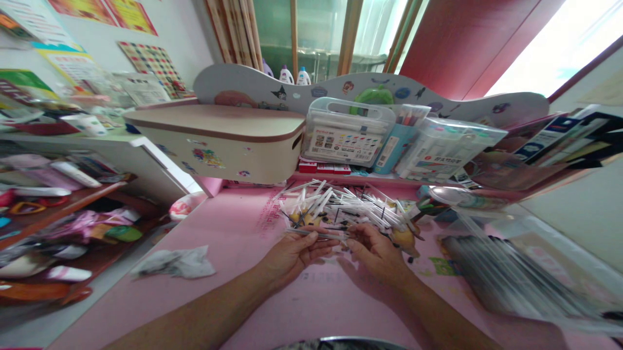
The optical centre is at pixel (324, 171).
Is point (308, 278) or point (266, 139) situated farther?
point (308, 278)

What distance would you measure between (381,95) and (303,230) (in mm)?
377

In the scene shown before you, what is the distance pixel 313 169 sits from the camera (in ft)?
1.078

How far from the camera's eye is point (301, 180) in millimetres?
511

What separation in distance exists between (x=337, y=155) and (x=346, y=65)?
7.705 ft

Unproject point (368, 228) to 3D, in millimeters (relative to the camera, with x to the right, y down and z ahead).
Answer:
(81, 137, 276)

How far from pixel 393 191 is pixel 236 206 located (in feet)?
1.584

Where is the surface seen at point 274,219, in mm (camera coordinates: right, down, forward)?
(-127, 157, 381)

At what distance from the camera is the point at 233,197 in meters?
0.438

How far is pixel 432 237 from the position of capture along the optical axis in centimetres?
37.5

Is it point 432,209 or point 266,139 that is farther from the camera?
point 432,209

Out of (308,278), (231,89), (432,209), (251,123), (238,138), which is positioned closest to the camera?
(238,138)

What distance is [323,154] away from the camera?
328 millimetres

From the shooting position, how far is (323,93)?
12.10 inches

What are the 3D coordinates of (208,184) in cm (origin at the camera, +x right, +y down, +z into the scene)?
(-30.4, 4.0, 39.7)

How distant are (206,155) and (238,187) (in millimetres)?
274

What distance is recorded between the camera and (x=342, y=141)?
0.304 m

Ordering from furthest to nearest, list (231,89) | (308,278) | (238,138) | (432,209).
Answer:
(432,209)
(231,89)
(308,278)
(238,138)

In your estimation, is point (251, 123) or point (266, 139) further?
point (251, 123)

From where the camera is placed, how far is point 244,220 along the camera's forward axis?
0.374 metres

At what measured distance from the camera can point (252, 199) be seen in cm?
43.5

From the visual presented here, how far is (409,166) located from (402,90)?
20.0 centimetres

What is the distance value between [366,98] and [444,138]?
6.86 inches
